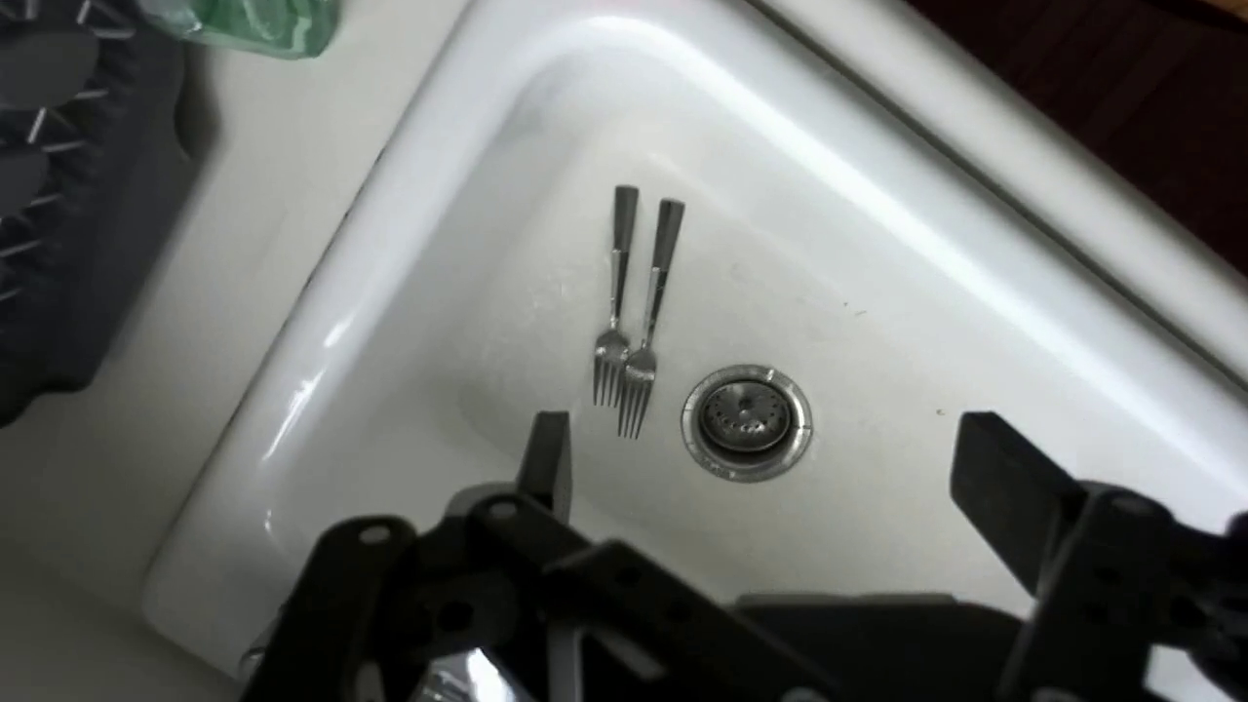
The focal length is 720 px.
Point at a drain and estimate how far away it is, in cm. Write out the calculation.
Position in the image: (747, 430)
Edges: (682, 423), (810, 423)
Size in pixels = 810 - 682 = 128 px
Actual size ≈ 11.2 cm
Distance = focal length · actual size / size in pixels = 720 · 11.2 / 128 = 63.0 cm
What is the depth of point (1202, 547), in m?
0.113
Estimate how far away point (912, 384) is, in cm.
59.9
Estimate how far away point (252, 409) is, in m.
0.450
